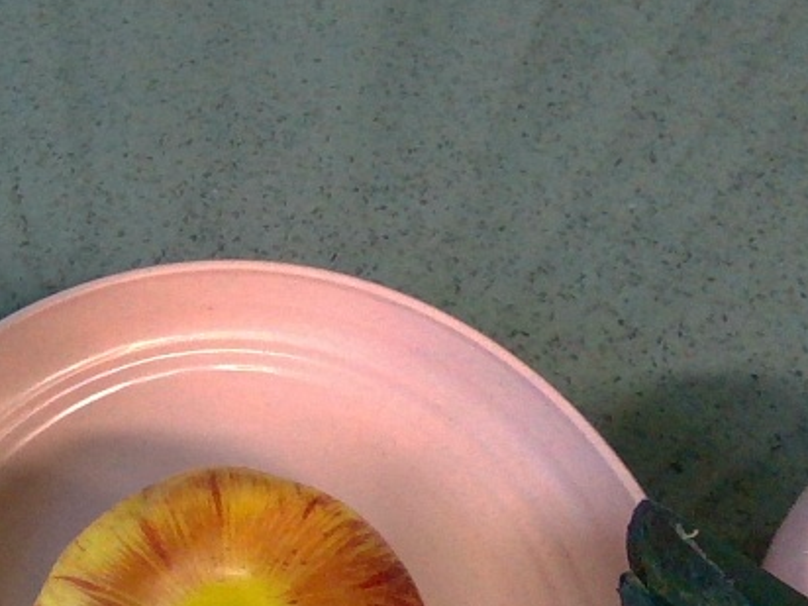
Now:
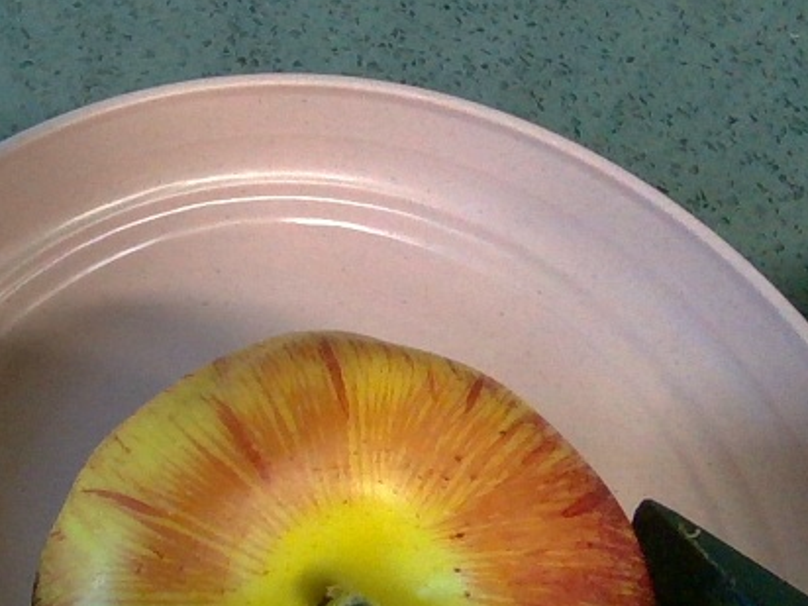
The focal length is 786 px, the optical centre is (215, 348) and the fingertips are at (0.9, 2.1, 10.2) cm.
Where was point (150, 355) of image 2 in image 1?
[114, 475]
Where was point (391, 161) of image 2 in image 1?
[300, 323]
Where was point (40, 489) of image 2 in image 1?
[30, 578]
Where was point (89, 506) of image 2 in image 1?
[57, 587]
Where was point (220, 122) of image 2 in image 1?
[169, 296]
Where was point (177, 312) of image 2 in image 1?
[136, 442]
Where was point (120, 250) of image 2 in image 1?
[94, 394]
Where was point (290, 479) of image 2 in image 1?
[184, 567]
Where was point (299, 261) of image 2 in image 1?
[231, 399]
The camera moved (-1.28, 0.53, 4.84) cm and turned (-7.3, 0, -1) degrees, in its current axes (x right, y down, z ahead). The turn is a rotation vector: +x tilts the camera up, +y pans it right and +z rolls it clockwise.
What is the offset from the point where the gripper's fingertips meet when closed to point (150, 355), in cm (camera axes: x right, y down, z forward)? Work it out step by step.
In image 1: (114, 475)
Lens distortion: small
With the camera's turn undone = (114, 475) rotated by (7.3, 0, 1) degrees = (114, 372)
Shift in x = 114 - 150 = -36 px
Pixels from centre = 114 - 215 = -101 px
Depth = (focal length × move right - pixels from centre × move ahead) / shift = (786 × (-1.28) - (-101) × 4.84) / (-36) = (-1006.08 - (-488.84)) / (-36) = -517.24 / (-36) = 14.4 cm
Right of the camera = (x - centre x) × depth / focal length = (150 - 215) × 14.4 / 786 = -1.2 cm
Down from the camera = (y - centre y) × depth / focal length = (355 - 348) × 14.4 / 786 = 0.1 cm
Offset = (right, down, depth) - fingertips = (-1.2, 0.1, 14.4) - (0.9, 2.1, 10.2) = (-2.1, -2.0, 4.2) cm
Would the fingertips close on that exact spot? no
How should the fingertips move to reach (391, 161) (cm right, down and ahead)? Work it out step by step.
In image 1: (300, 323)
Lens distortion: small
With the camera's turn undone = (300, 323) rotated by (7.3, 0, 1) degrees = (302, 223)
Shift in x = 302 - 391 = -89 px
Pixels from centre = 302 - 215 = 87 px
Depth = (focal length × move right - pixels from centre × move ahead) / shift = (786 × (-1.28) - 87 × 4.84) / (-89) = (-1006.08 - 421.08) / (-89) = -1427.16 / (-89) = 16.0 cm
Right of the camera = (x - centre x) × depth / focal length = (391 - 215) × 16.0 / 786 = 3.6 cm
Down from the camera = (y - centre y) × depth / focal length = (161 - 348) × 16.0 / 786 = -3.8 cm
Offset = (right, down, depth) - fingertips = (3.6, -3.8, 16.0) - (0.9, 2.1, 10.2) = (2.7, -5.9, 5.8) cm
Would the fingertips close on that exact spot? no
